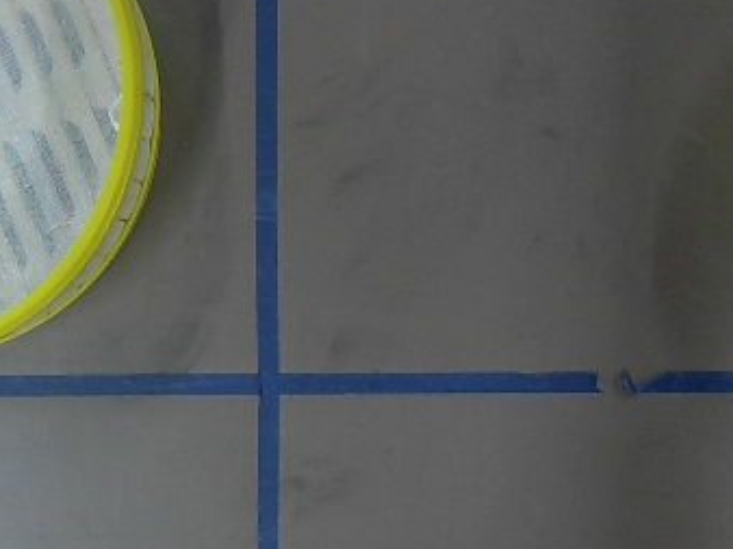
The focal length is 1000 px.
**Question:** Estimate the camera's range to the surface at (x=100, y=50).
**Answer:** ~42.5 cm.

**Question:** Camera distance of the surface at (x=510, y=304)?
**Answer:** ~47.7 cm.

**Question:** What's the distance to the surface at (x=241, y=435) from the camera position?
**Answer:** ~46.5 cm.

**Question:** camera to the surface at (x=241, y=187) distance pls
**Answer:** ~46.3 cm.

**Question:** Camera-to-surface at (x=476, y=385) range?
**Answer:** ~47.6 cm.

